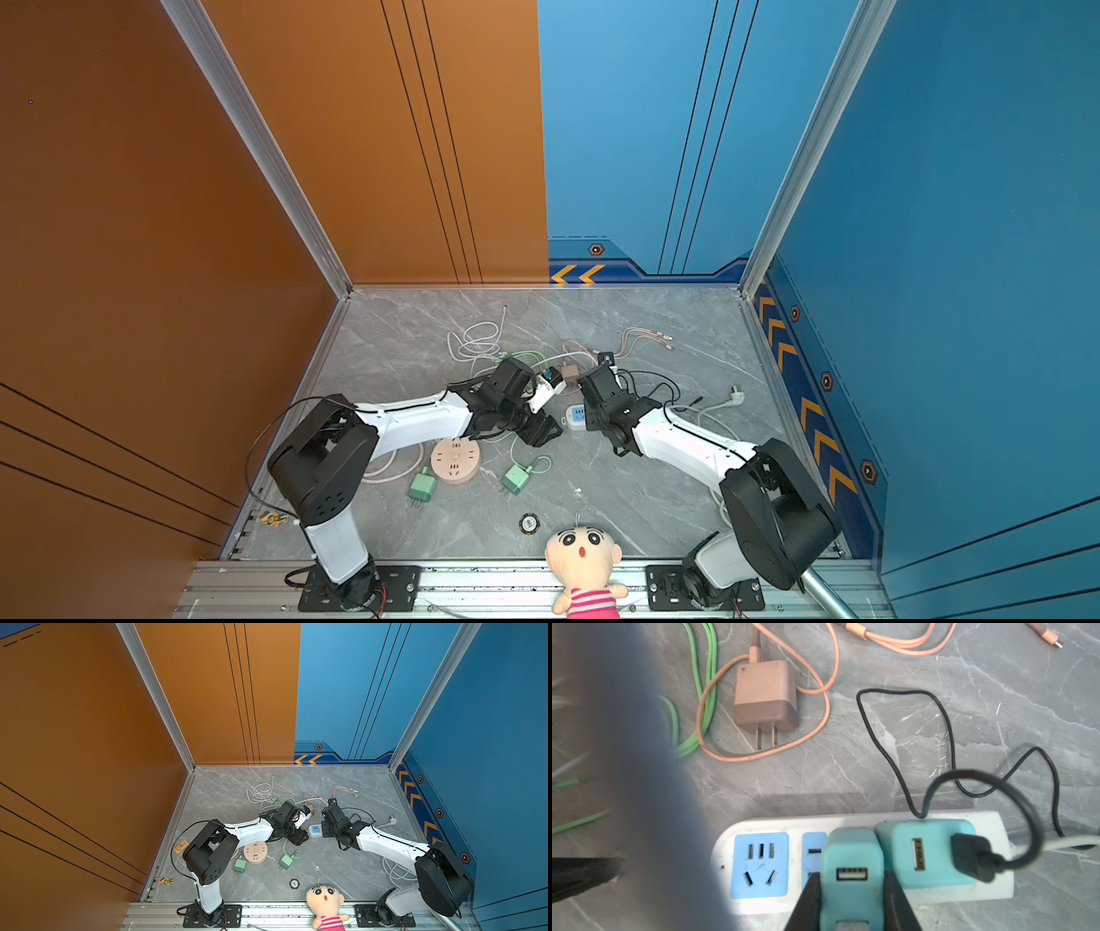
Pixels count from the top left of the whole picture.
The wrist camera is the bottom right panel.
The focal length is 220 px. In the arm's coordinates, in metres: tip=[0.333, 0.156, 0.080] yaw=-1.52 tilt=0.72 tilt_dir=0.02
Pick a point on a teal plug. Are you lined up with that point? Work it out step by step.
Teal plug: at (852, 893)
Going straight down, the gripper lands at: (854, 884)
Error right in the image: about -0.001 m
Error up in the image: about 0.000 m
Image right, in the arm's axes = (cos(yaw), sin(yaw)) = (cos(-1.52), sin(-1.52)) = (0.051, -0.999)
Image up, in the arm's axes = (-sin(yaw), cos(yaw)) = (0.999, 0.051)
Move = error right * image right + error up * image up = -0.001 * (0.051, -0.999) + 0.000 * (0.999, 0.051) = (0.000, 0.001) m
Goal = tip + move = (0.333, 0.156) + (0.000, 0.001) = (0.333, 0.157) m
Length of the move = sqrt(0.000^2 + 0.001^2) = 0.001 m
Lined up (within 0.02 m)? 0.001 < 0.02, so yes
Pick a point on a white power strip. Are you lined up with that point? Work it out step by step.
White power strip: at (760, 823)
Going straight down, the gripper lands at: (854, 884)
Error right in the image: about -0.061 m
Error up in the image: about 0.024 m
Image right, in the arm's axes = (cos(yaw), sin(yaw)) = (cos(-1.52), sin(-1.52)) = (0.051, -0.999)
Image up, in the arm's axes = (-sin(yaw), cos(yaw)) = (0.999, 0.051)
Move = error right * image right + error up * image up = -0.061 * (0.051, -0.999) + 0.024 * (0.999, 0.051) = (0.021, 0.062) m
Goal = tip + move = (0.333, 0.156) + (0.021, 0.062) = (0.354, 0.218) m
Length of the move = sqrt(0.021^2 + 0.062^2) = 0.065 m
Lined up (within 0.02 m)? 0.065 >= 0.02, so no
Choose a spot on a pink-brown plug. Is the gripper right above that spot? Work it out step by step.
Pink-brown plug: at (763, 695)
Going straight down, the gripper lands at: (854, 884)
Error right in the image: about -0.067 m
Error up in the image: about 0.108 m
Image right, in the arm's axes = (cos(yaw), sin(yaw)) = (cos(-1.52), sin(-1.52)) = (0.051, -0.999)
Image up, in the arm's axes = (-sin(yaw), cos(yaw)) = (0.999, 0.051)
Move = error right * image right + error up * image up = -0.067 * (0.051, -0.999) + 0.108 * (0.999, 0.051) = (0.104, 0.072) m
Goal = tip + move = (0.333, 0.156) + (0.104, 0.072) = (0.437, 0.228) m
Length of the move = sqrt(0.104^2 + 0.072^2) = 0.126 m
Lined up (within 0.02 m)? 0.126 >= 0.02, so no
